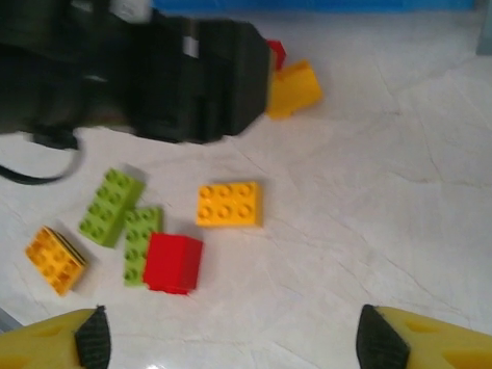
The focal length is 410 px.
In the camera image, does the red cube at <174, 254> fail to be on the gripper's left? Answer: no
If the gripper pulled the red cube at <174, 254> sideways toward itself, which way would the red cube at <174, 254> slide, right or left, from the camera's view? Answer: right
